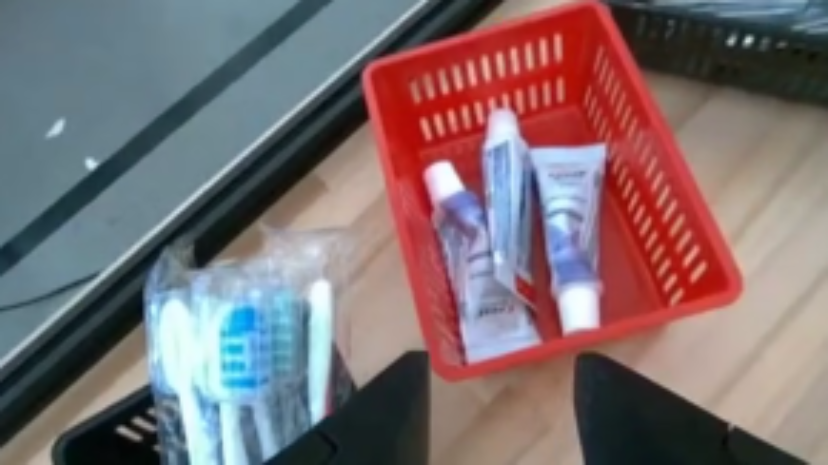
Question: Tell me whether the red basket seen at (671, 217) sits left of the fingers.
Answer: no

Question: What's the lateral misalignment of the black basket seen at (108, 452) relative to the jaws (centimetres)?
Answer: 14.3cm left

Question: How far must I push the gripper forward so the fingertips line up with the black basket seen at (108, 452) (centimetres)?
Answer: about 10.0cm

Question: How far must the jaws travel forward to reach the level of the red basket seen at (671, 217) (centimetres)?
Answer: about 14.0cm

